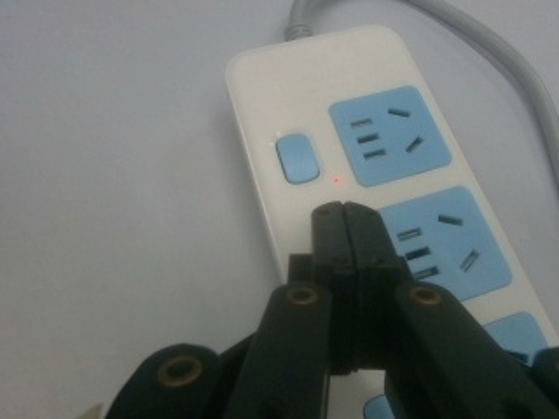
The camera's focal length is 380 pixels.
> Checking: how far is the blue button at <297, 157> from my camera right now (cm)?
about 12.6 centimetres
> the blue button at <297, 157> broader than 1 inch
no
